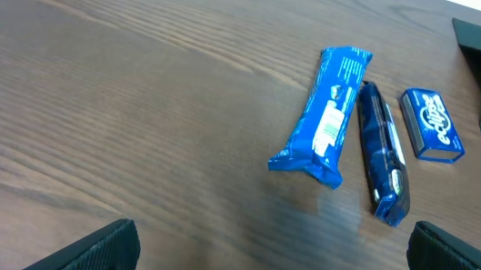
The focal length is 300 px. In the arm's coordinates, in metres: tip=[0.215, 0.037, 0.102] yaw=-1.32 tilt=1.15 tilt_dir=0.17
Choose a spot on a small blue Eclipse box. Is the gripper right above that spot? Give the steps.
Small blue Eclipse box: pixel (437, 145)
Spot straight below the gripper: below the image
Error right in the image: about 0.168 m
Error up in the image: about 0.125 m
Image right, in the arm's axes = (cos(yaw), sin(yaw)) = (cos(-1.32), sin(-1.32)) = (0.248, -0.969)
Image up, in the arm's axes = (-sin(yaw), cos(yaw)) = (0.969, 0.248)
Move = error right * image right + error up * image up = 0.168 * (0.248, -0.969) + 0.125 * (0.969, 0.248) = (0.163, -0.132) m
Goal = tip + move = (0.215, 0.037) + (0.163, -0.132) = (0.378, -0.095) m
Distance to move = sqrt(0.163^2 + (-0.132)^2) = 0.210 m
Lined up (within 0.02 m)? 0.210 >= 0.02, so no
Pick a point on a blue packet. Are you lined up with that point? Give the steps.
Blue packet: pixel (310, 153)
Spot straight below the gripper: below the image
Error right in the image: about 0.043 m
Error up in the image: about 0.091 m
Image right, in the arm's axes = (cos(yaw), sin(yaw)) = (cos(-1.32), sin(-1.32)) = (0.248, -0.969)
Image up, in the arm's axes = (-sin(yaw), cos(yaw)) = (0.969, 0.248)
Move = error right * image right + error up * image up = 0.043 * (0.248, -0.969) + 0.091 * (0.969, 0.248) = (0.099, -0.019) m
Goal = tip + move = (0.215, 0.037) + (0.099, -0.019) = (0.314, 0.018) m
Distance to move = sqrt(0.099^2 + (-0.019)^2) = 0.101 m
Lined up (within 0.02 m)? 0.101 >= 0.02, so no
